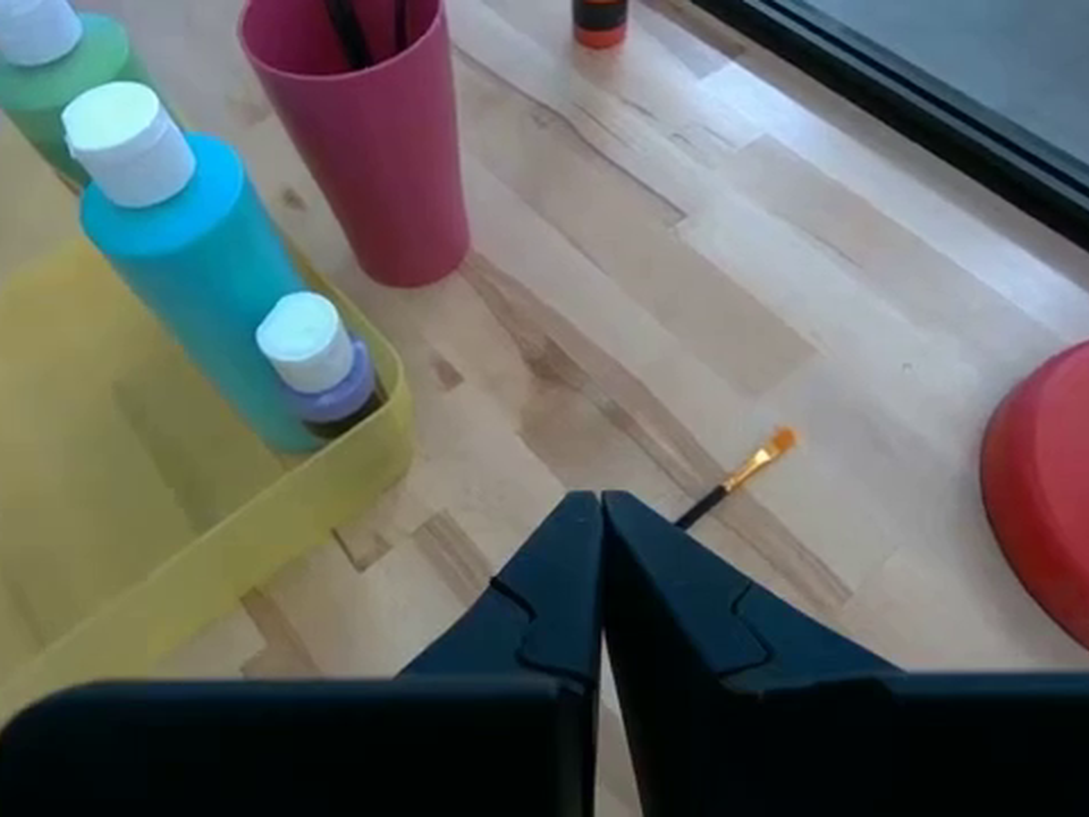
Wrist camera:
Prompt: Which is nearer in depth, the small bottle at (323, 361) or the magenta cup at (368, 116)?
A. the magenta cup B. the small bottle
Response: B. the small bottle

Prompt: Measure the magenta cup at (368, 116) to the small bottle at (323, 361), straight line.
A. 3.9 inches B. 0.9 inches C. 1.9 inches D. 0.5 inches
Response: A. 3.9 inches

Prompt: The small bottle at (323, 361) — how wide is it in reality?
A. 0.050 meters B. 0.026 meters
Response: B. 0.026 meters

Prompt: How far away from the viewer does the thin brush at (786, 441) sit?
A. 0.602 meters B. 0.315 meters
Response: B. 0.315 meters

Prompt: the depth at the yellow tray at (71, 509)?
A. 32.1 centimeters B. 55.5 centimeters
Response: A. 32.1 centimeters

